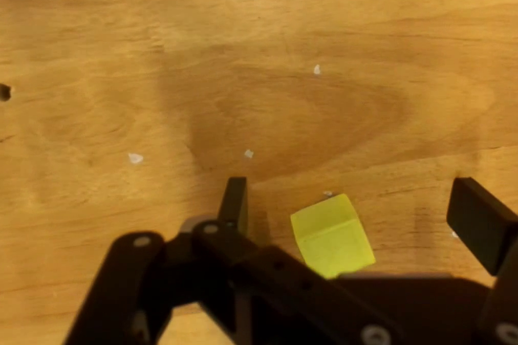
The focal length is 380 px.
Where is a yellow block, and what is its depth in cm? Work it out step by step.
Position in the image: (329, 231)
Edge pixels: (300, 251), (362, 226)
Apparent size = √((362 − 300)² + (251 − 226)²) = 67 px
Real size ≈ 3.3 cm
Depth = focal length × real size / apparent size = 380 × 3.3 / 67 = 18.7 cm
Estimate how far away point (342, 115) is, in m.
0.205
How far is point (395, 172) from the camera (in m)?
0.212
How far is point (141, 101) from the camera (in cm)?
20.1
